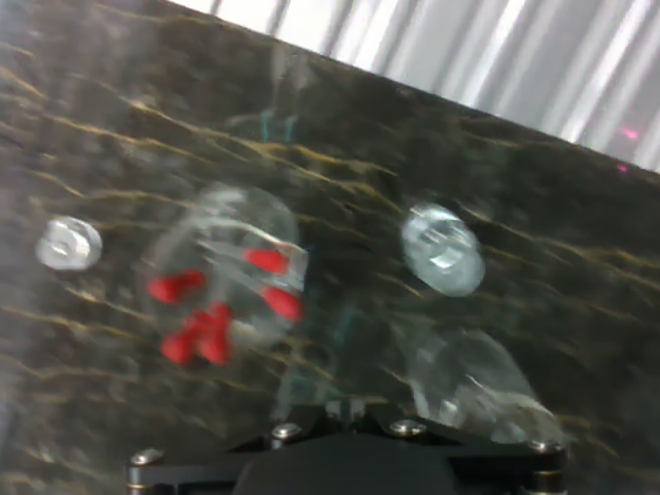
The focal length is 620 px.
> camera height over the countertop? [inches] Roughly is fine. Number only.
18
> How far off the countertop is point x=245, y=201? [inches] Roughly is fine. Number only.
0
